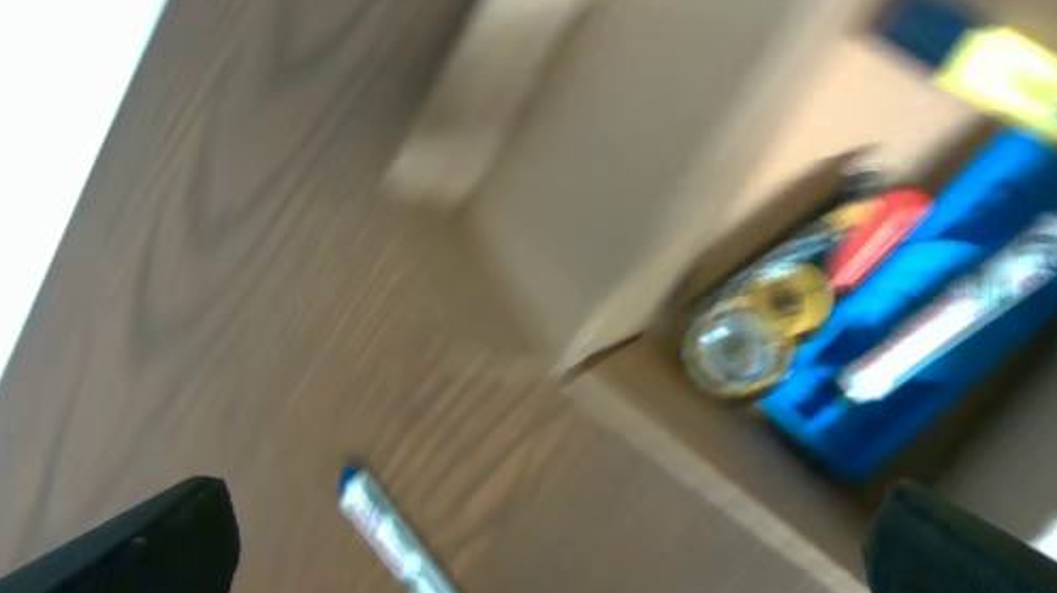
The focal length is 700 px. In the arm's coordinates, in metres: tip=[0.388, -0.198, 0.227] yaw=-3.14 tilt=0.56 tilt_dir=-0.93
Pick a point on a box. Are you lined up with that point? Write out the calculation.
Box: at (680, 135)
Spot straight below the gripper: (712, 347)
Offset right in the picture ≈ -0.005 m
Offset up in the picture ≈ 0.077 m
Picture right, in the arm's axes = (cos(yaw), sin(yaw)) = (cos(-3.14), sin(-3.14)) = (-1.000, -0.002)
Picture up, in the arm's axes = (-sin(yaw), cos(yaw)) = (0.002, -1.000)
Move = offset right * picture right + offset up * picture up = -0.005 * (-1.000, -0.002) + 0.077 * (0.002, -1.000) = (0.005, -0.077) m
Target = tip + move = (0.388, -0.198) + (0.005, -0.077) = (0.393, -0.275) m
Distance to move = sqrt(0.005^2 + (-0.077)^2) = 0.077 m
Lined up (within 0.02 m)? 0.077 >= 0.02, so no
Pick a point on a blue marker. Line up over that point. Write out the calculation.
Blue marker: at (366, 506)
Spot straight below the gripper: (712, 347)
Offset right in the picture ≈ -0.183 m
Offset up in the picture ≈ -0.099 m
Picture right, in the arm's axes = (cos(yaw), sin(yaw)) = (cos(-3.14), sin(-3.14)) = (-1.000, -0.002)
Picture up, in the arm's axes = (-sin(yaw), cos(yaw)) = (0.002, -1.000)
Move = offset right * picture right + offset up * picture up = -0.183 * (-1.000, -0.002) + (-0.099) * (0.002, -1.000) = (0.183, 0.099) m
Target = tip + move = (0.388, -0.198) + (0.183, 0.099) = (0.571, -0.099) m
Distance to move = sqrt(0.183^2 + 0.099^2) = 0.208 m
Already lined up (within 0.02 m)? 0.208 >= 0.02, so no
